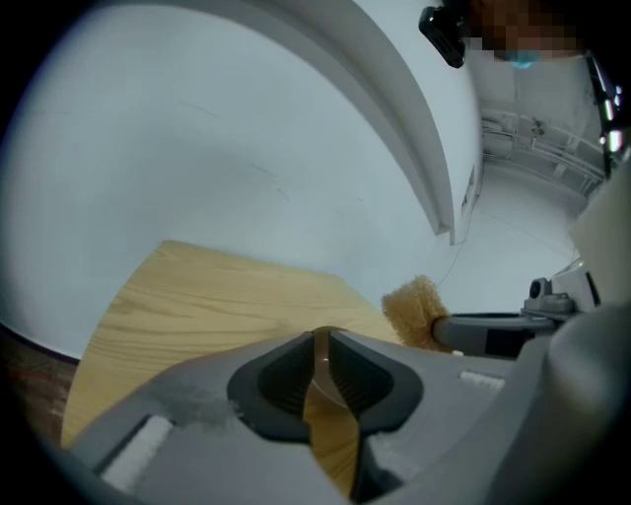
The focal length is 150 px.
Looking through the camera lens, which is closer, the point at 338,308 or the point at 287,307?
the point at 287,307

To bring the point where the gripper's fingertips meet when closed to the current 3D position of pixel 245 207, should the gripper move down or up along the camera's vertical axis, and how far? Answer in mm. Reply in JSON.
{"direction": "up", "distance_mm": 171}

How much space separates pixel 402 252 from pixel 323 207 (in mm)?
723

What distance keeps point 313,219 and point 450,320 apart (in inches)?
16.58

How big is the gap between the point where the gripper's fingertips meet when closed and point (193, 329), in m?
0.169

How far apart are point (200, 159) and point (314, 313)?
41.1cm

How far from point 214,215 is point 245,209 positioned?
0.252ft

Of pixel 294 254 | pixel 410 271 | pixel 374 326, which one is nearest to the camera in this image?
pixel 374 326

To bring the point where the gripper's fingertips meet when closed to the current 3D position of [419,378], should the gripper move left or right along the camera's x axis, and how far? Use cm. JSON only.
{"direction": "right", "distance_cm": 3.2}

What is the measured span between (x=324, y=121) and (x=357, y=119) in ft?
0.446

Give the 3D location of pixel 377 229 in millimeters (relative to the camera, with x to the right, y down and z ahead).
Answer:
(284, -122, 663)

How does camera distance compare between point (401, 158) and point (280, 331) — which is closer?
point (280, 331)

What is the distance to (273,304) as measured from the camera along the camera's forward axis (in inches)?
10.44

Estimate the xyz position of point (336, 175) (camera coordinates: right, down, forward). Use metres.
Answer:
(0.064, -0.258, 0.440)

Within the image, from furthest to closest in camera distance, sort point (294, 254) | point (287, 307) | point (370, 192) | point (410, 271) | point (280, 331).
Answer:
point (410, 271) > point (370, 192) > point (294, 254) > point (287, 307) > point (280, 331)

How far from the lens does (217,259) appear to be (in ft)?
0.982

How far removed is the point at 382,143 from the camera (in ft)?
1.557

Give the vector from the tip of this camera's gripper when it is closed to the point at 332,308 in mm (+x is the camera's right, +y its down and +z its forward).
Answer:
(31, 75, 237)

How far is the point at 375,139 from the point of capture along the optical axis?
451 millimetres

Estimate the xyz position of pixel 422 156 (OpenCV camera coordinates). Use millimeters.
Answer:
(547, -513, 588)

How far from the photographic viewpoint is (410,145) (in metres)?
0.554

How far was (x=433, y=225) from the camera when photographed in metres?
1.088

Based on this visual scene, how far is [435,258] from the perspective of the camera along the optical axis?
1.476 meters

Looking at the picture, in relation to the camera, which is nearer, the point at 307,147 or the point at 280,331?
the point at 280,331

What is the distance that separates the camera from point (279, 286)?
329 millimetres

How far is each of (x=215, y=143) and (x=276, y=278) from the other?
344 mm

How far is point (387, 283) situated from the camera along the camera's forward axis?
98.0 cm
